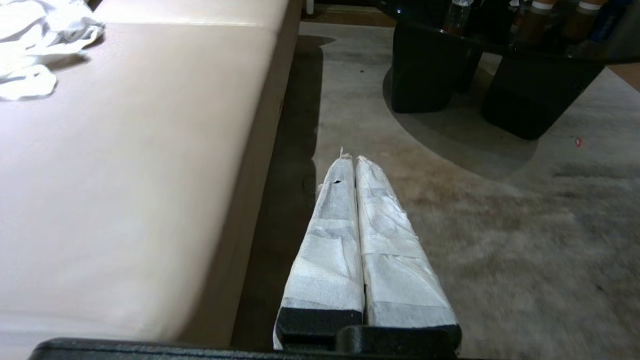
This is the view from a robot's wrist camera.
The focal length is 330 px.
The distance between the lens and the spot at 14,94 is 524 mm.
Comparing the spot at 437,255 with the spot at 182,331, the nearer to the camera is the spot at 182,331.
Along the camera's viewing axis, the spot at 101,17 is 789 mm out.
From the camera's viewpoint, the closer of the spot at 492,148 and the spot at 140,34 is the spot at 140,34.
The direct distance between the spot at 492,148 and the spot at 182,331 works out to 1184 mm.
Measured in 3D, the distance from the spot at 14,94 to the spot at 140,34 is 289 mm.
